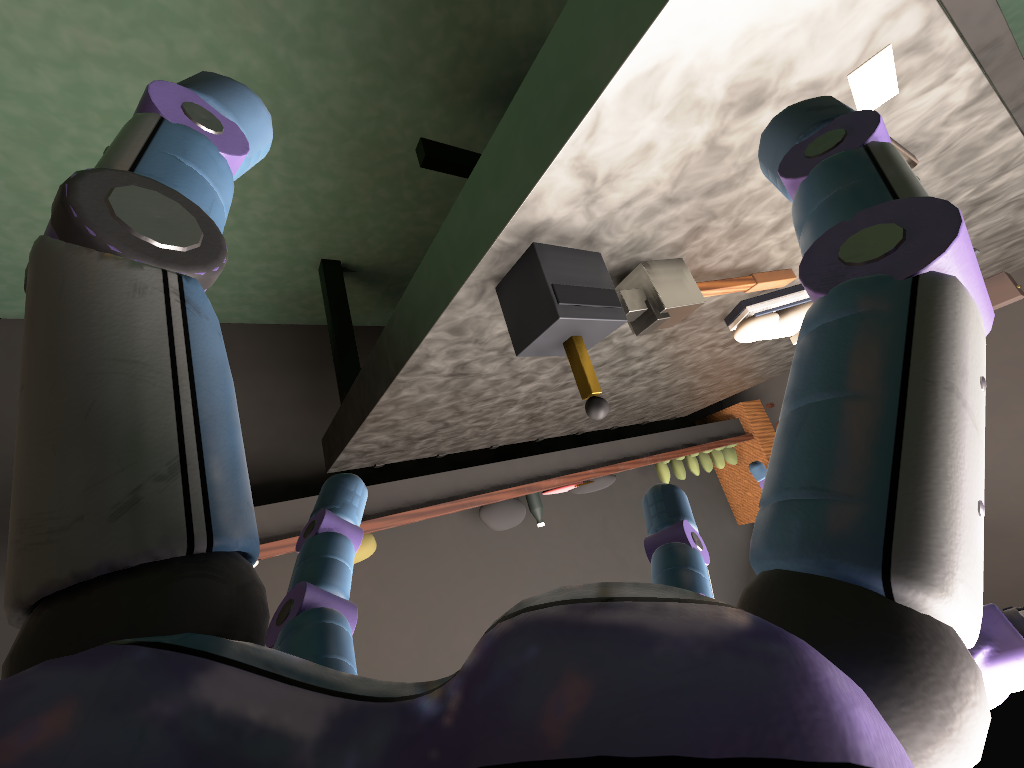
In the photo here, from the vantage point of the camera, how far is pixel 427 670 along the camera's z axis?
5.623ft

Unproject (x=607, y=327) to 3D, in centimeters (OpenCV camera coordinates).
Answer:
(13.7, -8.1, 63.8)

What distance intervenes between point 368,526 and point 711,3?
1506 millimetres

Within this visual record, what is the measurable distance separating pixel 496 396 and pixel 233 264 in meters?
1.103

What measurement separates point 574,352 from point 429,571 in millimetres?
1558

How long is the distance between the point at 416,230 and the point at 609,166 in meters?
1.290

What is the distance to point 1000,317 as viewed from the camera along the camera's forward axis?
231.3cm

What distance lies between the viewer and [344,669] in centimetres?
12.6

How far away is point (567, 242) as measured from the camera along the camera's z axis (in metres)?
0.626

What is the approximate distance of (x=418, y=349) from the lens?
81.0 centimetres

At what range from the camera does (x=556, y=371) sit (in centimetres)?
115.5

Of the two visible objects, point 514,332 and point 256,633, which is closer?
point 256,633

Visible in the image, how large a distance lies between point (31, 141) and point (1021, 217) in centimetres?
232.2

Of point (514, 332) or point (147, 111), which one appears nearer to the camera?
point (147, 111)

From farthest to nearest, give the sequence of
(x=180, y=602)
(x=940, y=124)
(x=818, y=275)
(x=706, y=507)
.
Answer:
(x=706, y=507), (x=940, y=124), (x=818, y=275), (x=180, y=602)

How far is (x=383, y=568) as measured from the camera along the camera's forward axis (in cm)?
178.3

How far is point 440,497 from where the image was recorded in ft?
5.540

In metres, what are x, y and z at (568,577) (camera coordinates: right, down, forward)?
(0.278, 0.954, 2.191)

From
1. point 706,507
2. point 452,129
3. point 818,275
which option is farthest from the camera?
point 706,507

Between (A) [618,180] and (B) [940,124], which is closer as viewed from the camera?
(A) [618,180]

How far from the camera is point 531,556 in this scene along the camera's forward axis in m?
2.136

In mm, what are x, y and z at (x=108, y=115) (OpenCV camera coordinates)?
(-930, -619, 1025)

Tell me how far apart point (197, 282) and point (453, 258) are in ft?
2.056
